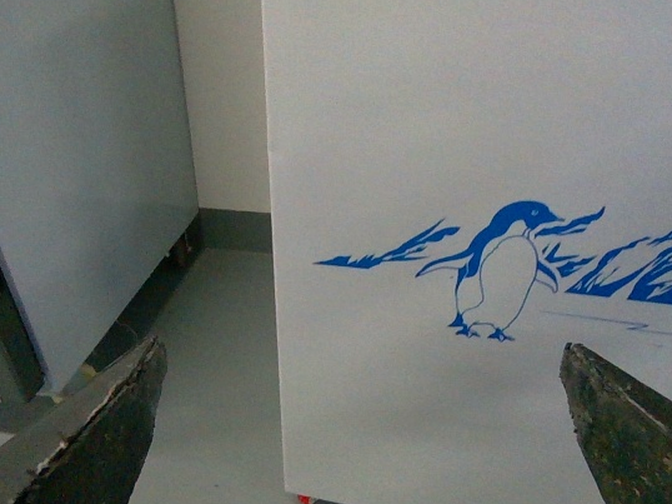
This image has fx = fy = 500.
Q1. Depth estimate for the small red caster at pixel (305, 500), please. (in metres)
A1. 0.627 m

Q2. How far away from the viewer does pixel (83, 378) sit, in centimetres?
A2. 73.4 cm

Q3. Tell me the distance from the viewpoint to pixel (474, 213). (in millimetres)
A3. 373 mm

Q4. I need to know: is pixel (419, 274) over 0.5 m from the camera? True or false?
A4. false

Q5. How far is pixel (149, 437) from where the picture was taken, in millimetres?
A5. 91 mm

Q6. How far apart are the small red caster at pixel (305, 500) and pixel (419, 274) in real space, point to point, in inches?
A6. 15.1 in

